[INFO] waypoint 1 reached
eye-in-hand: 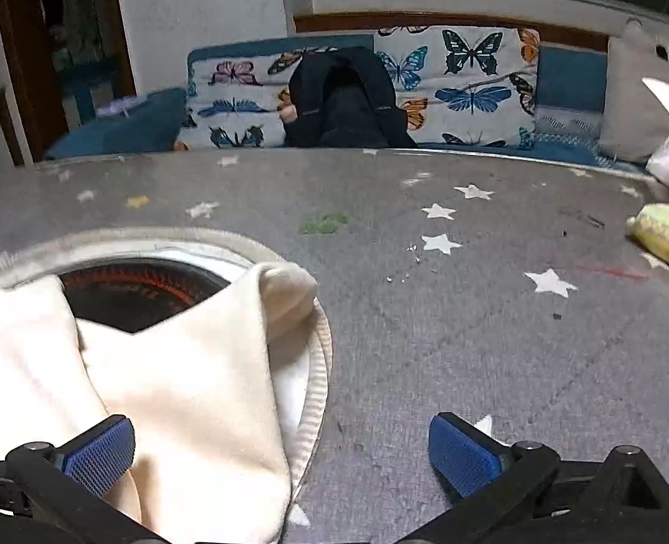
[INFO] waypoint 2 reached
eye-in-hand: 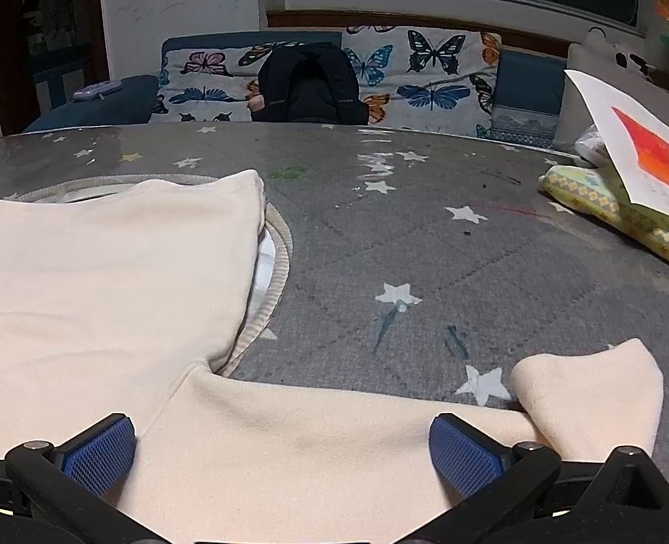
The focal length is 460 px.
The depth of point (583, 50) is 146 cm.
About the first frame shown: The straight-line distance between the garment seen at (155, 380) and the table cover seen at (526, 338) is 16 cm.
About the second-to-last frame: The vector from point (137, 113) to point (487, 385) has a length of 151 cm.
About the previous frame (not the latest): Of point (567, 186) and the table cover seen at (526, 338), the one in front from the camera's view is the table cover seen at (526, 338).
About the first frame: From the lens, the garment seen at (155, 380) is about 16 cm away.
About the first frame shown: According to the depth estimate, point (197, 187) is 37 cm from the camera.
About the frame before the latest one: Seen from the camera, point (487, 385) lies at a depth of 17 cm.
